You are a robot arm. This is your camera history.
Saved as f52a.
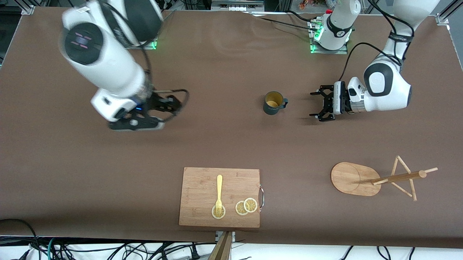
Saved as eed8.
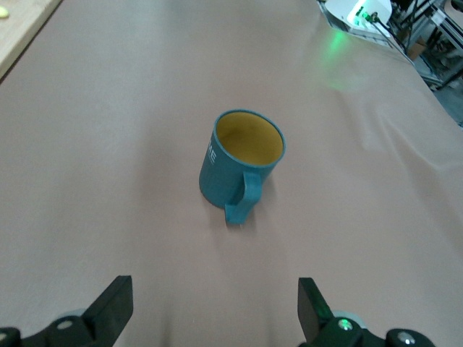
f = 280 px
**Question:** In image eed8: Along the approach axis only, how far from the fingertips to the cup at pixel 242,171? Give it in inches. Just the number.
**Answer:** 4.3

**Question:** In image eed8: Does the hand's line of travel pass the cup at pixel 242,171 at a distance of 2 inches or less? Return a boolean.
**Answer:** False

